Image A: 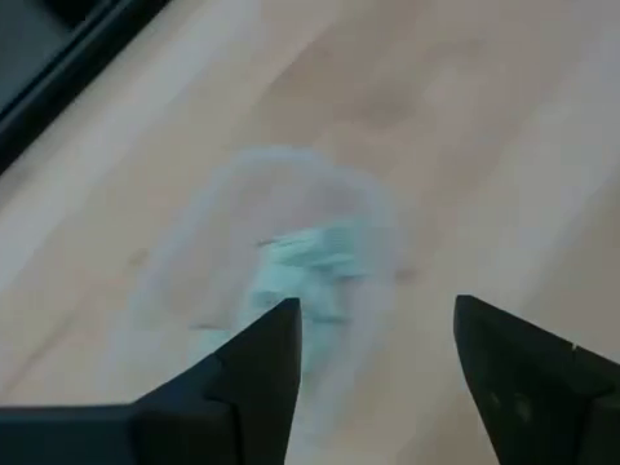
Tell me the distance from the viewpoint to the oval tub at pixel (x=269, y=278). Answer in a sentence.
It's about 8.5 in away.
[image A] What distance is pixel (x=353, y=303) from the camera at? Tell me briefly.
Estimated at 8.1 in.
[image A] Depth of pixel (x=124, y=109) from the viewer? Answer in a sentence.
The depth is 10.9 in.
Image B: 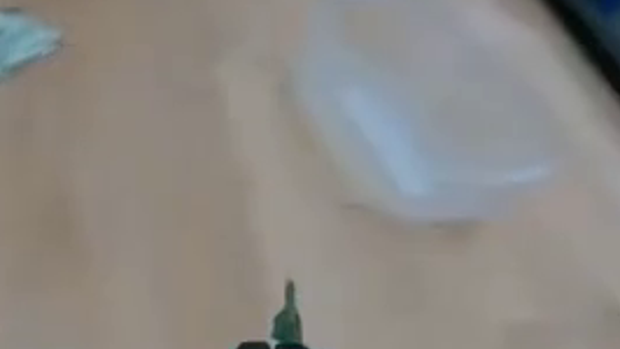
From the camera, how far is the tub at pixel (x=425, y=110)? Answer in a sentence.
The tub at pixel (x=425, y=110) sits about 18.2 in away.
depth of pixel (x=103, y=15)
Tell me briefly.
16.2 in or so.
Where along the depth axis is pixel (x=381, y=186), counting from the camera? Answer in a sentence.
I'd estimate 15.4 in.
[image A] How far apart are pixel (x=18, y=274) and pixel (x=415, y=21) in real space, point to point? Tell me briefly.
About 11.1 in.
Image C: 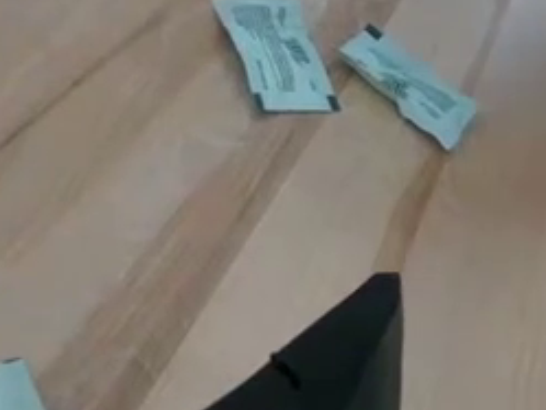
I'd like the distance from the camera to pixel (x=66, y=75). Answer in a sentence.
That's 9.5 in.
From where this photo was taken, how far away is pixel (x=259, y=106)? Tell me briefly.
10.1 in or so.
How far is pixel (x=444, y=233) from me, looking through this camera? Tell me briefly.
Roughly 9.7 in from the viewpoint.
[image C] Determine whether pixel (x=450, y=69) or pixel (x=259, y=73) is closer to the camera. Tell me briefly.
Should be pixel (x=259, y=73).
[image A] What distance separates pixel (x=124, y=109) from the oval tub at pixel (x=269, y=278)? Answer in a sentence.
It comes to 6.1 in.
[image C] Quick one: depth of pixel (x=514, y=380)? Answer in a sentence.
The camera is 8.6 in from pixel (x=514, y=380).
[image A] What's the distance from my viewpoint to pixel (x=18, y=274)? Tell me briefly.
Estimated at 10.2 in.
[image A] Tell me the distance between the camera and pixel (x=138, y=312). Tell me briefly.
9.1 in.
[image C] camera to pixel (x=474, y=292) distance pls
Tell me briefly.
About 9.2 in.
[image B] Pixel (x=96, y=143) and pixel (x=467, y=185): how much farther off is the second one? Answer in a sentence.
Pixel (x=467, y=185) sits 3.5 in further back.
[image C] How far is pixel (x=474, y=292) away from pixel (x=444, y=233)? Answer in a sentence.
They're about 0.9 in apart.
